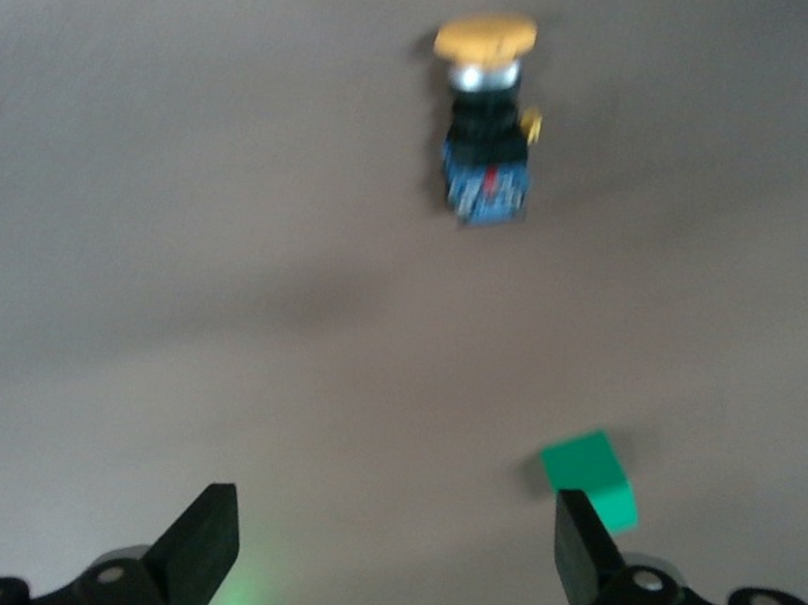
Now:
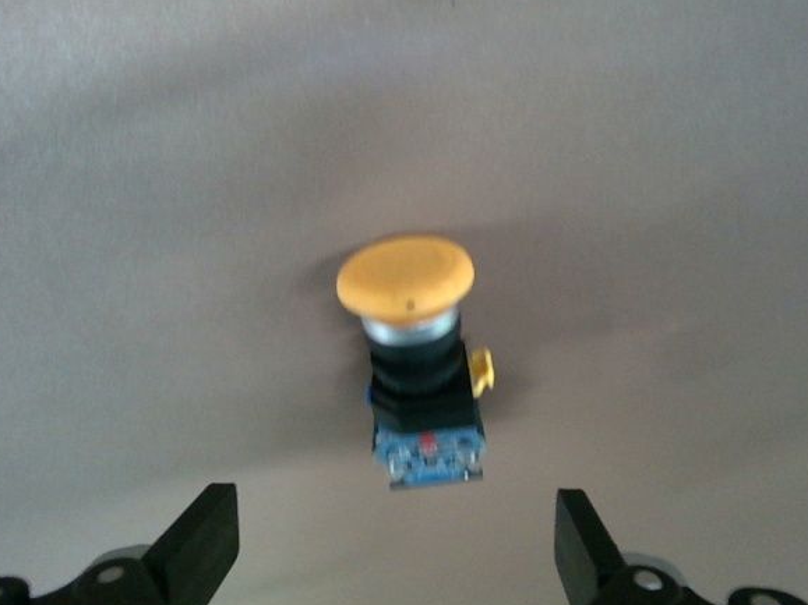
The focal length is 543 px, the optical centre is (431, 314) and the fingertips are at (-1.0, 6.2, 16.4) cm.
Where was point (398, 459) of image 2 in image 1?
[466, 199]
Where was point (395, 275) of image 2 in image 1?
[482, 29]
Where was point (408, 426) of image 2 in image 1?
[478, 160]
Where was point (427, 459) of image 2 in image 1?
[488, 199]
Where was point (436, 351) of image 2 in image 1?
[504, 98]
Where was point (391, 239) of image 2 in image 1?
[480, 11]
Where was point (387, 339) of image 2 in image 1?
[469, 86]
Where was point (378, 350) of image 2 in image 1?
[461, 97]
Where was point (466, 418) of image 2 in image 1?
[522, 157]
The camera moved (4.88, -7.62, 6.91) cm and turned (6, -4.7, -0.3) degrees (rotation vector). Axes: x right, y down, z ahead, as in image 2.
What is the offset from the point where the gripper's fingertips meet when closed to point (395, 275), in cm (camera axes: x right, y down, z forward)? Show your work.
In image 1: (482, 29)
Lens distortion: small
With the camera's turn undone = (482, 29) rotated by (-6, 4.7, 0.3) degrees = (525, 96)
Parallax in y = 96 - 275 = -179 px
Pixels from centre = 96 - 314 = -218 px
Depth = (focal length × move down - pixels from centre × move ahead) / parallax = (543 × (-7.62) - (-218) × 6.91) / (-179) = (-4137.66 - (-1506.38)) / (-179) = -2631.28 / (-179) = 14.7 cm
Right of the camera = (x - centre x) × depth / focal length = (395 - 431) × 14.7 / 543 = -1.0 cm
Down from the camera = (y - centre y) × depth / focal length = (275 - 314) × 14.7 / 543 = -1.1 cm
Offset = (right, down, depth) - fingertips = (-1.0, -1.1, 14.7) - (-1.0, 6.2, 16.4) = (0.0, -7.3, -1.7) cm
Between the fingers? no
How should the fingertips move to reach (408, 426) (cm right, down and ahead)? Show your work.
In image 1: (478, 160)
Lens distortion: small
With the camera's turn undone = (478, 160) rotated by (-6, 4.7, 0.3) degrees = (522, 219)
Parallax in y = 219 - 426 = -207 px
Pixels from centre = 219 - 314 = -95 px
Depth = (focal length × move down - pixels from centre × move ahead) / parallax = (543 × (-7.62) - (-95) × 6.91) / (-207) = (-4137.66 - (-656.45)) / (-207) = -3481.21 / (-207) = 16.8 cm
Right of the camera = (x - centre x) × depth / focal length = (408 - 431) × 16.8 / 543 = -0.7 cm
Down from the camera = (y - centre y) × depth / focal length = (426 - 314) × 16.8 / 543 = 3.5 cm
Offset = (right, down, depth) - fingertips = (-0.7, 3.5, 16.8) - (-1.0, 6.2, 16.4) = (0.3, -2.7, 0.4) cm
Between the fingers? no
